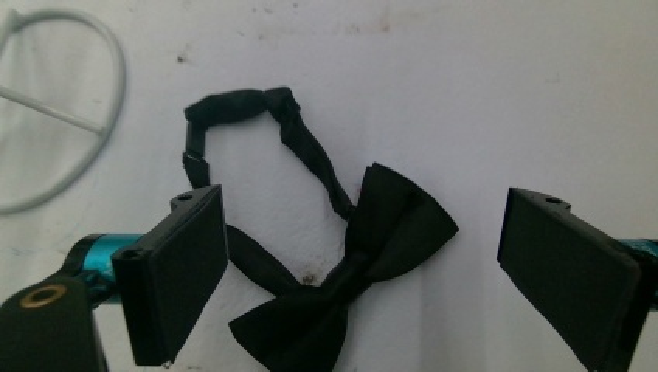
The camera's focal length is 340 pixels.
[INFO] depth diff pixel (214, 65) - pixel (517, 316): 2.2 inches
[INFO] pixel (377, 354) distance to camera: 5.7 inches
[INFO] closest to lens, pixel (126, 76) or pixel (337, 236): pixel (337, 236)
